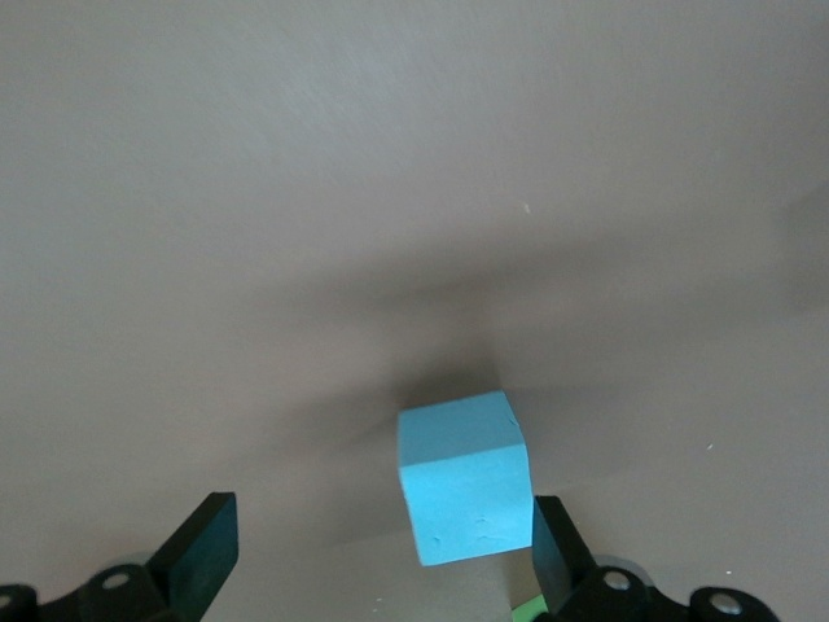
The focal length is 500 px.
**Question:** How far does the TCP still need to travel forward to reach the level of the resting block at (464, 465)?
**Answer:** 73 millimetres

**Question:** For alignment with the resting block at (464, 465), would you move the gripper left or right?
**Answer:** right

